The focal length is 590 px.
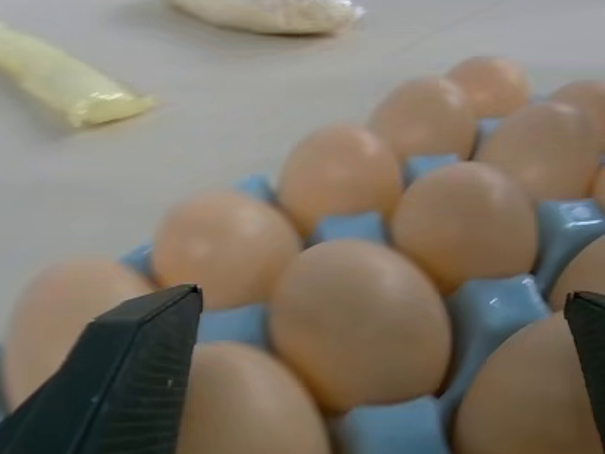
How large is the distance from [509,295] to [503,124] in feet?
0.266

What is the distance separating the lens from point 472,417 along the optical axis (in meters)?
0.104

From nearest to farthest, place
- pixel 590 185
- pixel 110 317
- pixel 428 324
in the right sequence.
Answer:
pixel 110 317
pixel 428 324
pixel 590 185

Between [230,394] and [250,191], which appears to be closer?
[230,394]

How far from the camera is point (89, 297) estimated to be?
13.8 centimetres

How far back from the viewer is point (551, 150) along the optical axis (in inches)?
7.04

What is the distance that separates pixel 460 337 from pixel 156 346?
0.080 m

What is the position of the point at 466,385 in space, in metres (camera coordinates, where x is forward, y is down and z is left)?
(0.122, 0.034, -0.035)

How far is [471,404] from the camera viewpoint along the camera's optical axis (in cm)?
10.7

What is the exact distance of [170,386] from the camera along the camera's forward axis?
85 mm

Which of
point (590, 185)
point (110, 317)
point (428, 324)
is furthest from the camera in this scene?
point (590, 185)

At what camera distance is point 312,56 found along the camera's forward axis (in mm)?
427

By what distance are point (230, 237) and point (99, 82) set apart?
0.708ft

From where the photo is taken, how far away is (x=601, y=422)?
3.20 inches

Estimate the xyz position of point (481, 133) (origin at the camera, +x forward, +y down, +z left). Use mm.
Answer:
(211, -34, -65)

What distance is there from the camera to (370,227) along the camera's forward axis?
0.171 meters

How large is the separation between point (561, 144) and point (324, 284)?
10.0cm

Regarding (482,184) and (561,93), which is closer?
(482,184)

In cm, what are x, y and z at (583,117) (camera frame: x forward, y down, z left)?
(18.6, -3.6, -9.1)

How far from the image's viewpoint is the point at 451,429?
0.379 ft

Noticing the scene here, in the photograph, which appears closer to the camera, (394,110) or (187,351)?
(187,351)

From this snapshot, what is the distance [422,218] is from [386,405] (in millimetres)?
61

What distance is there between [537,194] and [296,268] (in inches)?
3.42
